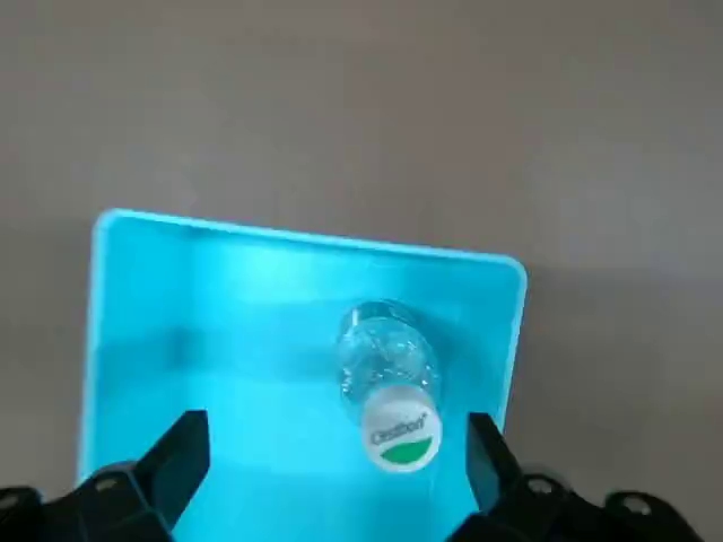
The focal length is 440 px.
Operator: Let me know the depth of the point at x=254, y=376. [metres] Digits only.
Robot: 0.346
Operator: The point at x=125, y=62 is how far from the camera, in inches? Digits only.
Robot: 12.7
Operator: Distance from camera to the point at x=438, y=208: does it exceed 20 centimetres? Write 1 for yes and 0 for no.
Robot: 1
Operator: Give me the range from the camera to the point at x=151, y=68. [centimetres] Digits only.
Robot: 32.4
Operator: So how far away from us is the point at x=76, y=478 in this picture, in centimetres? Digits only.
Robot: 35.0
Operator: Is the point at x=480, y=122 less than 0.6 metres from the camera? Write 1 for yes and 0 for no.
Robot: 1
